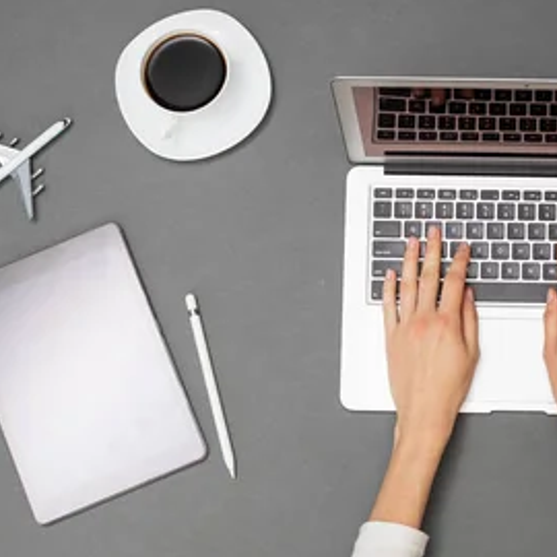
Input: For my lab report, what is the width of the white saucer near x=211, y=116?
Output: Looks like 0.5 ft.
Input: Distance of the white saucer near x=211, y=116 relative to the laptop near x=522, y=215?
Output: It comes to 1.0 ft.
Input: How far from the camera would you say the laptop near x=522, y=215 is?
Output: It's roughly 4.4 ft from the lens.
